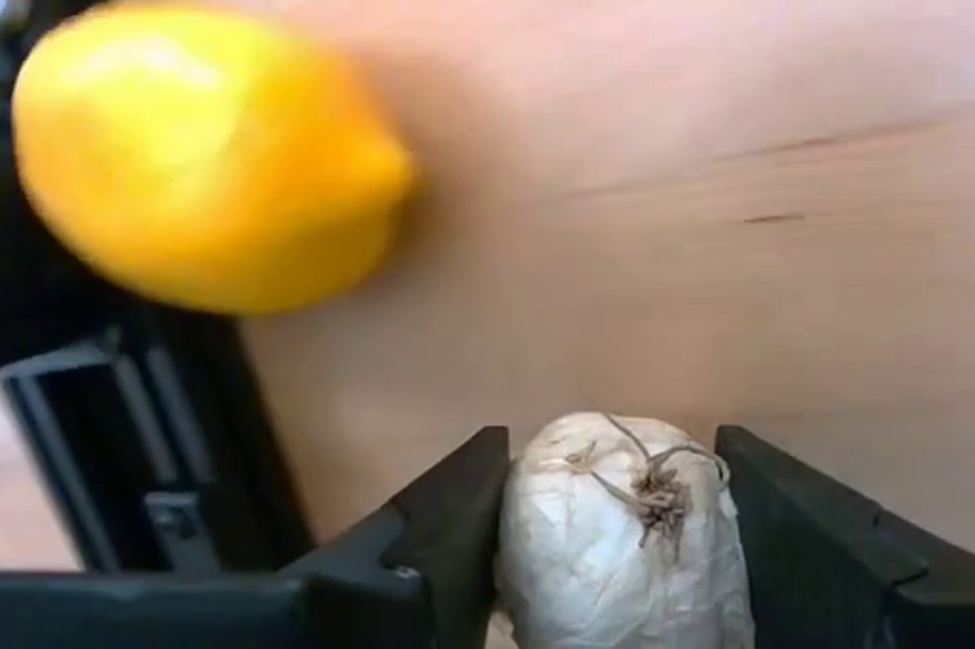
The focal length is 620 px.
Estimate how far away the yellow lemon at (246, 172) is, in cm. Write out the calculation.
Physical size ≈ 6.1 cm
Opposite edges: (13, 97), (393, 220)
Size in pixels = √((393 − 13)² + (220 − 97)²) = 399 px
Distance = focal length × physical size / size in pixels = 620 × 6.1 / 399 = 9.5 cm
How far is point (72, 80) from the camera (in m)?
0.091
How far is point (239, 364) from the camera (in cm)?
15.6
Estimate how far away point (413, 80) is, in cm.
11.6
